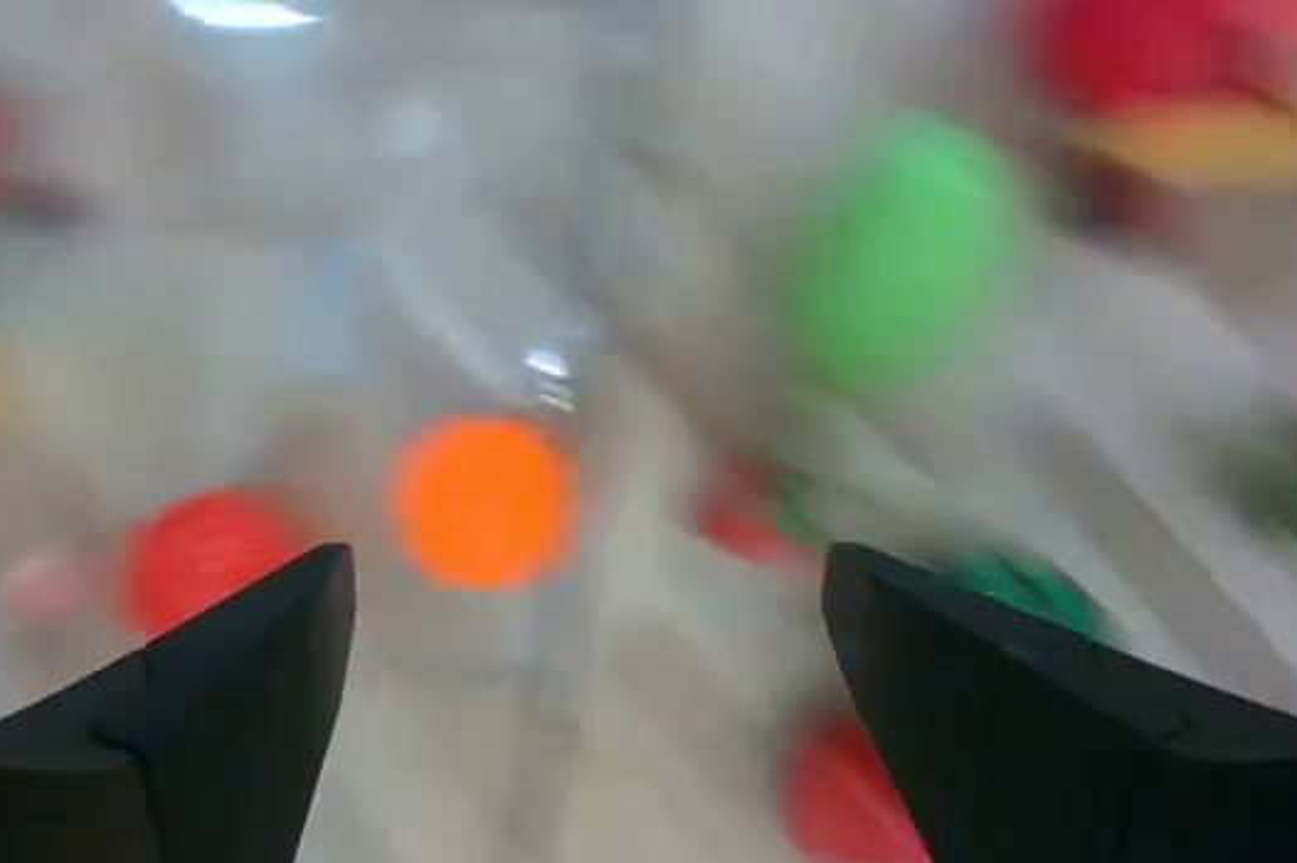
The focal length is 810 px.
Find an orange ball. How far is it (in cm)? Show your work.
Pixel: (482, 504)
Opposite edges: (480, 417), (480, 590)
Size in pixels = 590 - 417 = 173 px
Actual size ~ 5.0 cm
Distance = focal length * actual size / size in pixels = 810 * 5.0 / 173 = 23.4 cm
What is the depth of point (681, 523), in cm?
25.7
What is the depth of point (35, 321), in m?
0.284
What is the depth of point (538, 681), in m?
0.272
